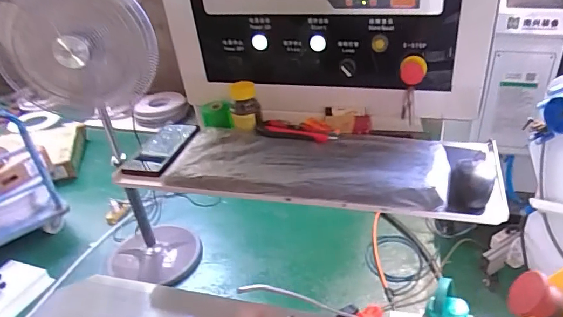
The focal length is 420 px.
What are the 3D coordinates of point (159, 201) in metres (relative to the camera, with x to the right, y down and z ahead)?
(-0.734, 0.262, 2.663)

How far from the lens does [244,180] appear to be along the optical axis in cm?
69.3

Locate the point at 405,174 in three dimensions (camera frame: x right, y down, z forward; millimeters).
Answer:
(194, 24, 645)

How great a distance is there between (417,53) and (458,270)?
5.074 ft

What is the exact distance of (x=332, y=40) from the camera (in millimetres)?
796

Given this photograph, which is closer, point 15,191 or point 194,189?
point 194,189

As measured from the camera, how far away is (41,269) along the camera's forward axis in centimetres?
229.1

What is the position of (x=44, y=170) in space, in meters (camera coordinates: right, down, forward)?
(-1.372, 0.073, 2.633)

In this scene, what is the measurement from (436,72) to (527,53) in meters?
1.11

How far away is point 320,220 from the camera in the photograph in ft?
7.44

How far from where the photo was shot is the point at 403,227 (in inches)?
86.08

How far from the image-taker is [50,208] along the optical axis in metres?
2.55

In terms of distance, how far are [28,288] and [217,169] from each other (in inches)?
76.36

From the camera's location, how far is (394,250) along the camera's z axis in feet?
6.77

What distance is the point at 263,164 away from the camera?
2.409 feet

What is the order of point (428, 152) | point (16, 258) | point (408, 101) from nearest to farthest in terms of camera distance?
1. point (428, 152)
2. point (408, 101)
3. point (16, 258)

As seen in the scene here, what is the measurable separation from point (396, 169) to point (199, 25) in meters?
0.51

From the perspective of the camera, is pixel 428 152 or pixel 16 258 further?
pixel 16 258

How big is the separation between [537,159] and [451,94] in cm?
105.6

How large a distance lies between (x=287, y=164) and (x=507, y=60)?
1.34m

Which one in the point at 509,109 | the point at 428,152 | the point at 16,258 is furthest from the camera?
the point at 16,258

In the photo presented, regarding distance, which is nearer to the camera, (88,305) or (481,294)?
(88,305)

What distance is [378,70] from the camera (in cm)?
79.0
